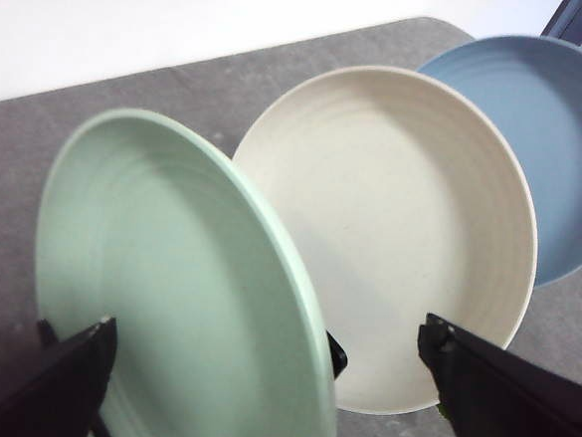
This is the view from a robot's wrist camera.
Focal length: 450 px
(1) gripper has to go right for the blue plate at pixel [523, 80]?
Solution: Yep
(2) After a 0.1 m push forward along its pointing axis, is the end effector still shy of the blue plate at pixel [523, 80]?
Solution: Yep
